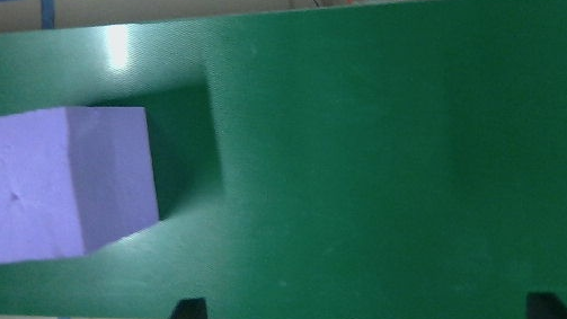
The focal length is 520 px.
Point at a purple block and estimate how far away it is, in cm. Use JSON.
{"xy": [53, 187], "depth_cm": 21.8}
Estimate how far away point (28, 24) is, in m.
0.351
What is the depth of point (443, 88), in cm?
23.7
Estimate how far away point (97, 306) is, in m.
0.265
